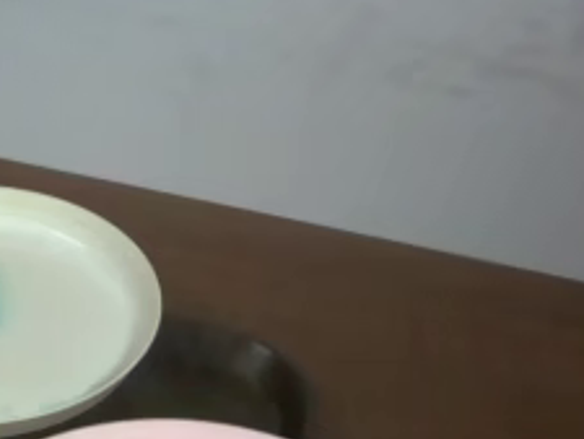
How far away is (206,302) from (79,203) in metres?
0.145

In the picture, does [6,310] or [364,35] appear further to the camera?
[364,35]

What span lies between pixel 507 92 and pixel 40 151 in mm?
331

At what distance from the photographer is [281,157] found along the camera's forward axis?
0.635 m

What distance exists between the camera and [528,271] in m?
0.660

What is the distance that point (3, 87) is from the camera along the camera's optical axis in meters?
0.613

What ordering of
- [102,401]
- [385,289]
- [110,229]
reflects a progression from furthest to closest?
1. [385,289]
2. [110,229]
3. [102,401]

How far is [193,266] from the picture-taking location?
0.545 metres

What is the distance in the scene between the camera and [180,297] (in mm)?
506

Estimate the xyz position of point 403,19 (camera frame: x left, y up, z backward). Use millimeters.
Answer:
(-68, 131, -598)

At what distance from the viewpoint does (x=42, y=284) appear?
436mm

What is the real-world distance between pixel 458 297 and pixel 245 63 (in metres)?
0.213

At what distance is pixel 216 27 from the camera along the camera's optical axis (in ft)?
1.963

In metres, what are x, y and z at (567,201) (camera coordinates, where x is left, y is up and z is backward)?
(-0.182, 0.011, -0.647)

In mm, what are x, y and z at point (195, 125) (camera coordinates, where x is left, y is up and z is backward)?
(72, 69, -626)

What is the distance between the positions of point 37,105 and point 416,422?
14.07 inches

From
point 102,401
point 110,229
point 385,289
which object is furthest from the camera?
point 385,289

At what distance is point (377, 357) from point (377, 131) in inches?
7.45

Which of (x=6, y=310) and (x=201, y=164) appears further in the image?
(x=201, y=164)

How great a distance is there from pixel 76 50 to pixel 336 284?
248 millimetres

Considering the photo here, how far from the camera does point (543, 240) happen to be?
65.9 cm

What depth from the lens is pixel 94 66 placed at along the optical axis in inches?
23.92

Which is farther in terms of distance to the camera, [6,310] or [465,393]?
[465,393]
